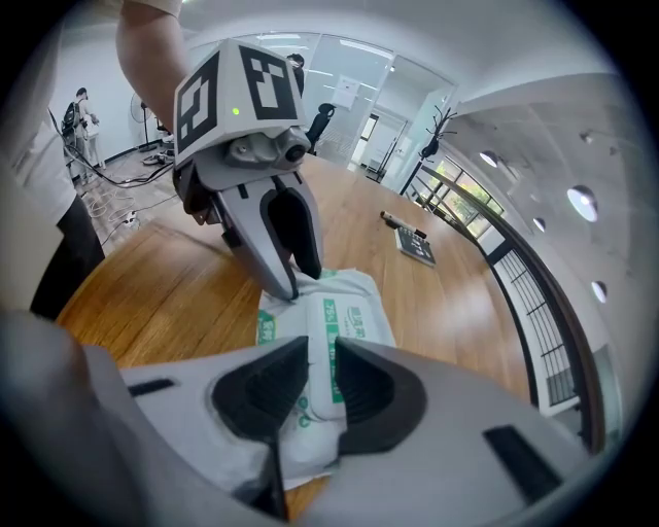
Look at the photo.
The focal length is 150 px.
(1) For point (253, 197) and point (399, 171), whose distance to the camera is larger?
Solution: Point (399, 171).
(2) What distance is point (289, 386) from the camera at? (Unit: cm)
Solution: 7.7 cm.
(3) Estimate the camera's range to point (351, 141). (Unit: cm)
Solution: 204.6 cm.
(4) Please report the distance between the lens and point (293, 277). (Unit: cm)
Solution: 12.9 cm.
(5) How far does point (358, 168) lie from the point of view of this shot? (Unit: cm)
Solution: 402.6 cm.
